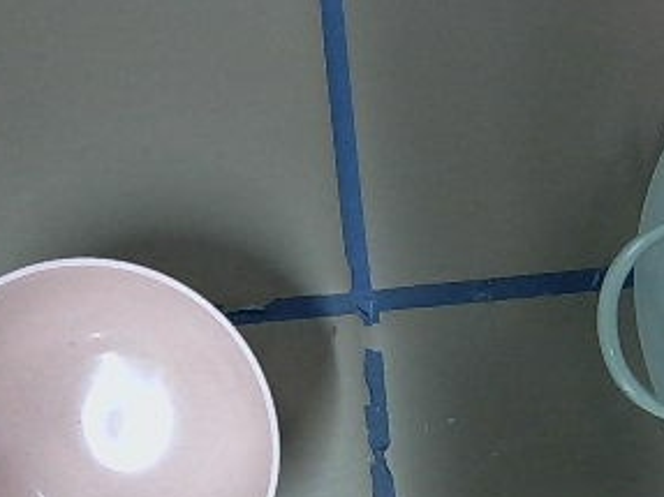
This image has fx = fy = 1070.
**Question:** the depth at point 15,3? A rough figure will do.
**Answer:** 49 centimetres.

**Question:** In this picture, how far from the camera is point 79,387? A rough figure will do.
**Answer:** 47 centimetres.

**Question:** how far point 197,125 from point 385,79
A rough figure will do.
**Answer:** 9 centimetres.

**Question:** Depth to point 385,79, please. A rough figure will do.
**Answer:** 48 centimetres.

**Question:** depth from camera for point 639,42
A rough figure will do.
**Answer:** 47 centimetres.

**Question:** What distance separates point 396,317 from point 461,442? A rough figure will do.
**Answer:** 6 centimetres.

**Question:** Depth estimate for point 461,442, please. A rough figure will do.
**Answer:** 47 centimetres.

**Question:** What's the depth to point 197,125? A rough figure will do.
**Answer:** 48 centimetres.

